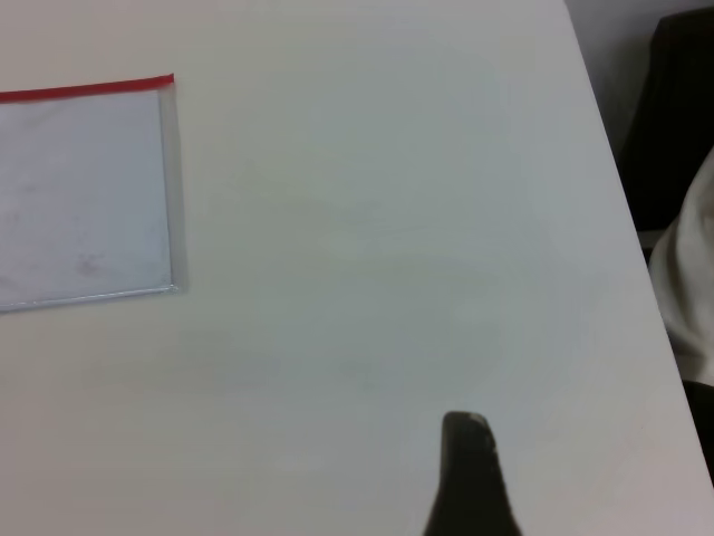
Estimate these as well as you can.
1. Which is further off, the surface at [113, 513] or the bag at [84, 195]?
The bag at [84, 195]
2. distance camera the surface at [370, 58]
About 68 cm
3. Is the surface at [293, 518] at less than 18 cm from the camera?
No
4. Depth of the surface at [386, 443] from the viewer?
About 47 cm
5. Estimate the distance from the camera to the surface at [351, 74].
About 66 cm
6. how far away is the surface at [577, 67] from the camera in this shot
About 68 cm
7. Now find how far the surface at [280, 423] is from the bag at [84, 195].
About 26 cm
